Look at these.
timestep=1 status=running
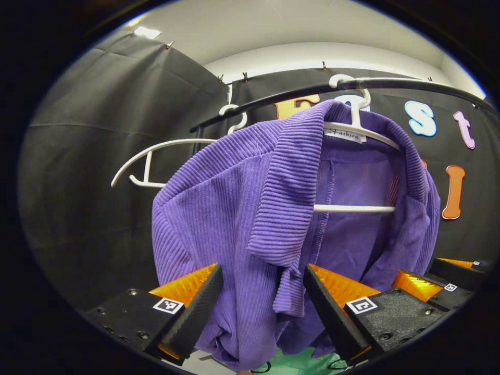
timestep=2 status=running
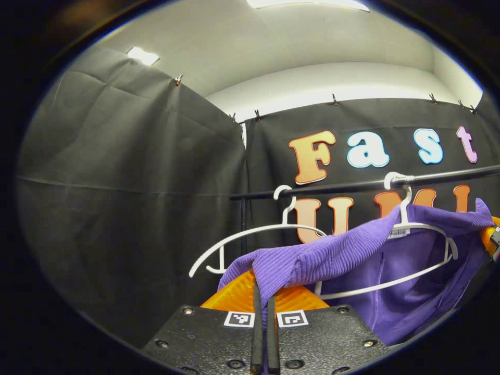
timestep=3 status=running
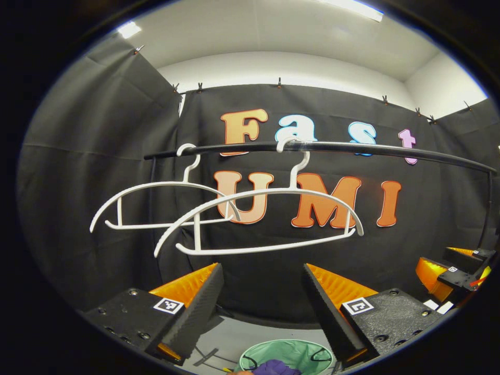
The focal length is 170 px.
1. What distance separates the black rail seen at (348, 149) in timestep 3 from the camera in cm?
23.6 centimetres
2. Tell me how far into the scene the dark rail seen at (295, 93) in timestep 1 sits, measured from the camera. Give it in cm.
20.0 centimetres
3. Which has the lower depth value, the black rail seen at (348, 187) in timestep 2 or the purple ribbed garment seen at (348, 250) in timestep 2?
the purple ribbed garment
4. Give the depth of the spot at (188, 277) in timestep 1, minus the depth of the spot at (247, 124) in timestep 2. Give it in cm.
-108.6 centimetres
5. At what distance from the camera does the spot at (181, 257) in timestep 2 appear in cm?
52.7 centimetres
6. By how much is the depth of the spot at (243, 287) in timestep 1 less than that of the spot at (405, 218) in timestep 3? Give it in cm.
53.0 centimetres
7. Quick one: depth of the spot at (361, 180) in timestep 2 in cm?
68.7 centimetres
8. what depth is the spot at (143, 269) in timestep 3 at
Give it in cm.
63.2 centimetres
